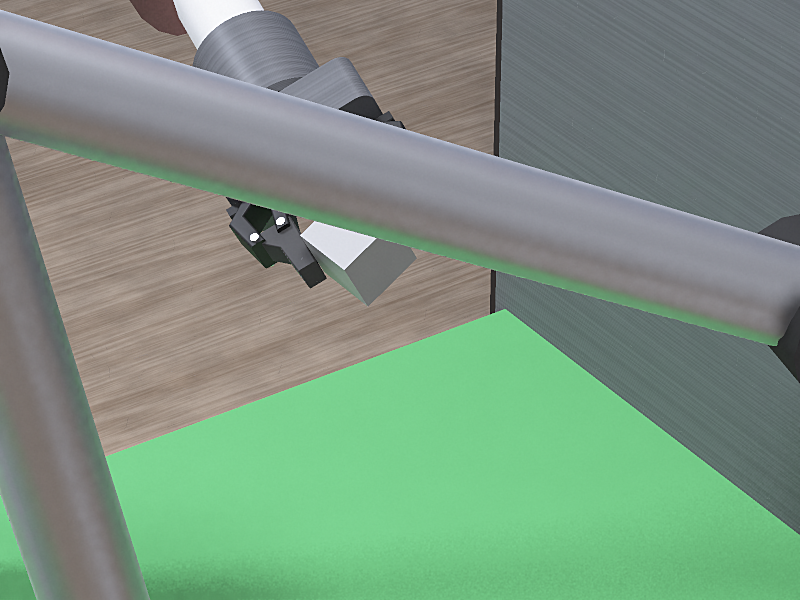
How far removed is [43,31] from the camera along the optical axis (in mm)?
1108

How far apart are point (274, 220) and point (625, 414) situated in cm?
55.6

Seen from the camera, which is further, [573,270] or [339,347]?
[339,347]

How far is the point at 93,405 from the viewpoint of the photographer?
327.9 centimetres

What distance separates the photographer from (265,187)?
1.155m

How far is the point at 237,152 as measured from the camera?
1141mm

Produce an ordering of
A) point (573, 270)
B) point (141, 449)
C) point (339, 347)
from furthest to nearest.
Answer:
point (339, 347) → point (141, 449) → point (573, 270)

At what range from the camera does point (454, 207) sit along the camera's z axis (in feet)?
3.901

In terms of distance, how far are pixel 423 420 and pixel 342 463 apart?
0.072m

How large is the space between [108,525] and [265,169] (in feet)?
0.619

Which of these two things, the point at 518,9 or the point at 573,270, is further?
the point at 518,9

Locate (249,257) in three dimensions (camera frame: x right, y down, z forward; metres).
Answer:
(-0.193, -0.054, 3.560)

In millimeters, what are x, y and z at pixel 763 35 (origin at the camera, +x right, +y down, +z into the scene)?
(212, -154, 1622)

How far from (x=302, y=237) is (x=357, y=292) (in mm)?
37

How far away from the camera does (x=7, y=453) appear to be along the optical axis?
1.192 m

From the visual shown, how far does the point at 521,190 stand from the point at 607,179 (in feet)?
1.993

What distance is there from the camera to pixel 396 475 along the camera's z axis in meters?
1.798

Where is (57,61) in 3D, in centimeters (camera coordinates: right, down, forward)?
(-13.6, -9.5, 110.3)

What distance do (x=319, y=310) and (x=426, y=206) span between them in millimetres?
2274

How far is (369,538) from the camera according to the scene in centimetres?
174.1

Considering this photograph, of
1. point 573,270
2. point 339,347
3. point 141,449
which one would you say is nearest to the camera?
point 573,270

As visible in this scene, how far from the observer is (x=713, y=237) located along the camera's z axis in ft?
4.122

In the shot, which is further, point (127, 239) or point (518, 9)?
point (127, 239)
